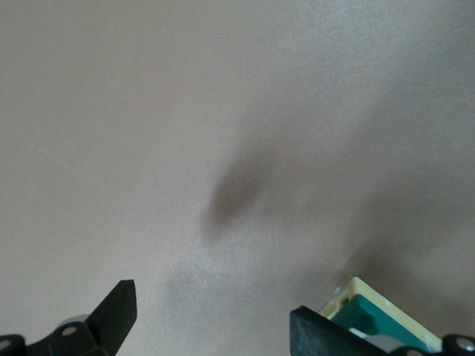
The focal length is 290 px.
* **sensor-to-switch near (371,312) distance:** 0.14m
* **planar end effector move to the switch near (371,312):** 0.07m right; 0.00m down
